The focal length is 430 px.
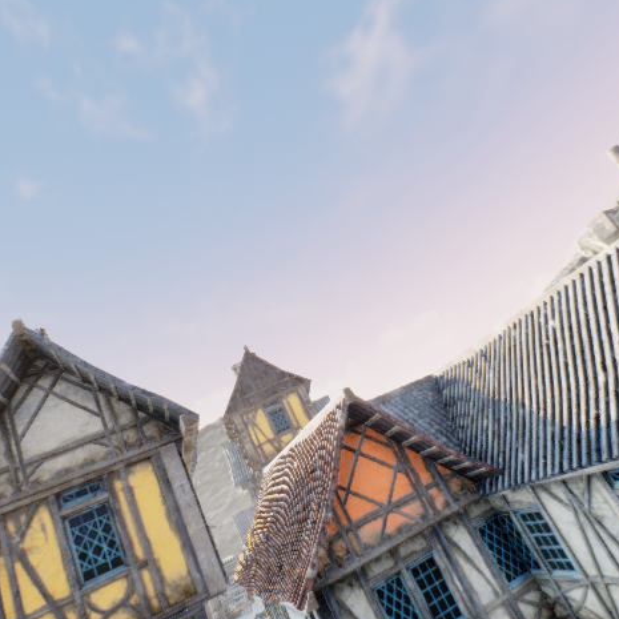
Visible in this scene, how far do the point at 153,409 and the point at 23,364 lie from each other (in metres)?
2.80

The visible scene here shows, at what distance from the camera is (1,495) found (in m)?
7.12

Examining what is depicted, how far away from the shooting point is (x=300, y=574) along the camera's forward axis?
7.01 m

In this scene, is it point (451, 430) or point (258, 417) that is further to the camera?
point (258, 417)

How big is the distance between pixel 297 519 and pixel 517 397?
542cm

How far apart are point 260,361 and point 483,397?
1421 centimetres

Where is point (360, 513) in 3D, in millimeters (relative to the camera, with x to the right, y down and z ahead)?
(974, 4057, 8060)

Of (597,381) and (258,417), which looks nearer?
(597,381)

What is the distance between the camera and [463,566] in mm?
8555

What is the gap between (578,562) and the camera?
7.82 meters

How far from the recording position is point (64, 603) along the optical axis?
21.5 ft

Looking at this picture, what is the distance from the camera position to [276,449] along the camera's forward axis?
67.6 ft

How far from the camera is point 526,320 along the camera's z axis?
9.92 meters

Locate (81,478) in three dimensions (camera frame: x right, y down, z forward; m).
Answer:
(-4.44, 3.33, 7.63)

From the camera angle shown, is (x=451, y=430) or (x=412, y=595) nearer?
(x=412, y=595)

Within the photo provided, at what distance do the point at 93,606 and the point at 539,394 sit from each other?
9212 millimetres

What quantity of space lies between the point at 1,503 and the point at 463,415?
1026 cm

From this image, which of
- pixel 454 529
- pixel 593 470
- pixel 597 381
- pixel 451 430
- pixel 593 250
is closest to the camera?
pixel 593 470

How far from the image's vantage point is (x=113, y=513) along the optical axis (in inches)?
296

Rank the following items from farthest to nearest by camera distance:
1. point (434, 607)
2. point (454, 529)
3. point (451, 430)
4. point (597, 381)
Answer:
point (451, 430), point (454, 529), point (434, 607), point (597, 381)

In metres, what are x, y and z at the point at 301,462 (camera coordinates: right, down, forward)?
(-0.23, 3.89, 10.24)

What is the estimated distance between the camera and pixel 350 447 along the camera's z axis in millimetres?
8660

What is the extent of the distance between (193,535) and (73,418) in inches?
134
